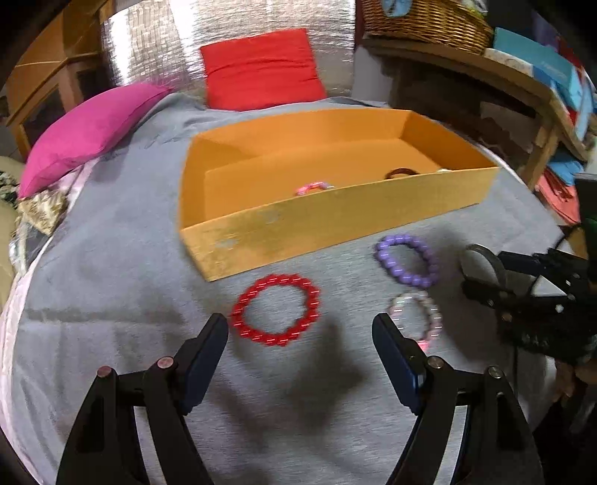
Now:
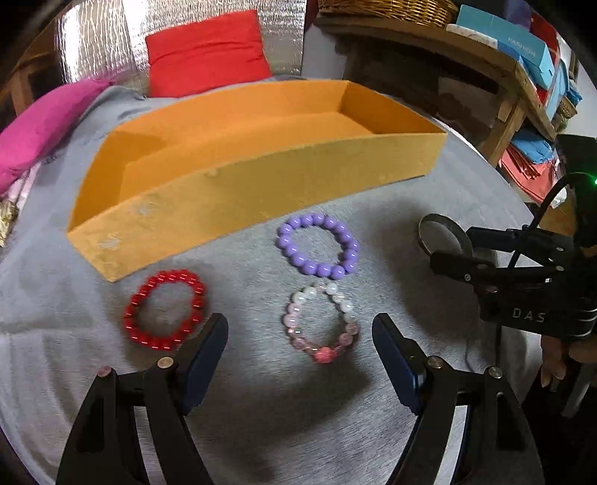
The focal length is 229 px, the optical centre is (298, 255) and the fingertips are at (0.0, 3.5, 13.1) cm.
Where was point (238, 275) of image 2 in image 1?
[346, 282]
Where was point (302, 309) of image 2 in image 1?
[401, 311]
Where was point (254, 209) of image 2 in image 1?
[352, 227]
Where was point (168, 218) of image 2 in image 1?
[287, 227]
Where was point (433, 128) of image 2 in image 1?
[485, 160]
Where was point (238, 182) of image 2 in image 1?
[345, 204]
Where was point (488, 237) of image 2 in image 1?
[515, 261]
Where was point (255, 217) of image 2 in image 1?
[353, 233]
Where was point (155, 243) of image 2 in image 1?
[269, 248]
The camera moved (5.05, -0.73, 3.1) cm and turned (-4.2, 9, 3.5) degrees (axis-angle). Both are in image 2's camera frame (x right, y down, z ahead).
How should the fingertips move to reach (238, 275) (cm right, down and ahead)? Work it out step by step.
Match in image 1: (346, 282)
Lens distortion: small
With the camera's turn undone = (346, 282) rotated by (4.2, -9, -3.5) degrees = (310, 263)
Parallax in x = 310 - 238 = 72 px
Pixels from centre = 310 - 298 = 12 px
Depth = (focal length · move right - pixels from centre · move ahead) / parallax = (229 · 5.05 - 12 · 3.1) / 72 = (1156.45 - 37.2) / 72 = 1119.25 / 72 = 15.5 cm
Right of the camera = (x - centre x) · depth / focal length = (238 - 298) · 15.5 / 229 = -4.1 cm
Down from the camera = (y - centre y) · depth / focal length = (275 - 255) · 15.5 / 229 = 1.4 cm
Offset = (right, down, depth) - fingertips = (-4.1, 1.4, 15.5) - (0.0, 3.5, 13.1) = (-4.1, -2.1, 2.4) cm
Would the fingertips close on that exact spot? no
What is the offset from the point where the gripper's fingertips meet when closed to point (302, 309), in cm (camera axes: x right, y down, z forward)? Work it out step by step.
Match in image 1: (401, 311)
Lens distortion: too large to triangulate
Estimated depth ≈ 13.9 cm
Right of the camera = (x - centre x) · depth / focal length = (302 - 298) · 13.9 / 229 = 0.2 cm
Down from the camera = (y - centre y) · depth / focal length = (309 - 255) · 13.9 / 229 = 3.3 cm
Offset = (right, down, depth) - fingertips = (0.2, 3.3, 13.9) - (0.0, 3.5, 13.1) = (0.2, -0.2, 0.8) cm
Would the fingertips close on that exact spot? maybe
